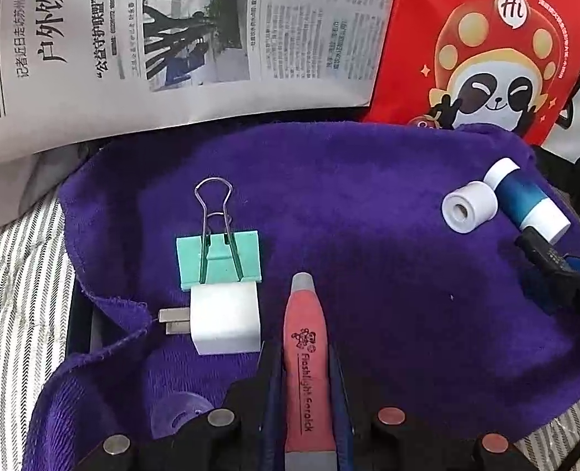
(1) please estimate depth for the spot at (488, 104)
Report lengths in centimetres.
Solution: About 23.9 centimetres from the camera.
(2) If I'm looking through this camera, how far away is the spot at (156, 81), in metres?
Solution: It's 0.159 metres away.
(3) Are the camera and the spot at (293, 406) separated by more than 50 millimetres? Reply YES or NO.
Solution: YES
